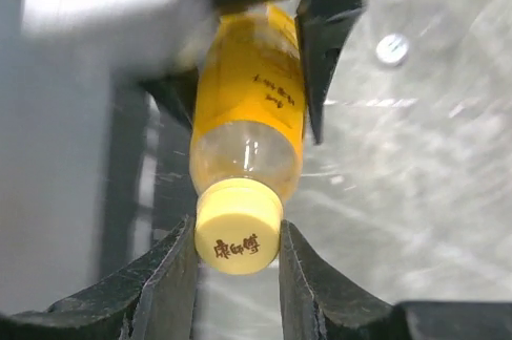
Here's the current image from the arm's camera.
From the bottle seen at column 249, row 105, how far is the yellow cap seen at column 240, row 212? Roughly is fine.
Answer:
About 5 centimetres apart.
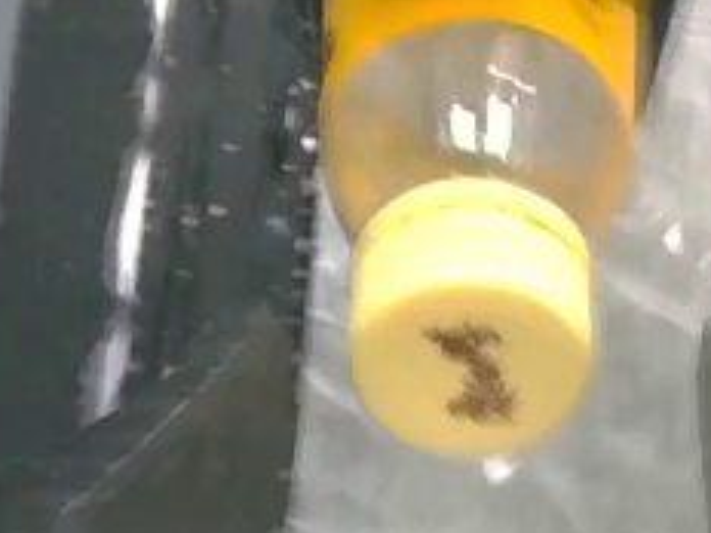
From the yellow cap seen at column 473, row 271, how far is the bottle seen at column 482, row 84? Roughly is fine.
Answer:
About 4 centimetres apart.
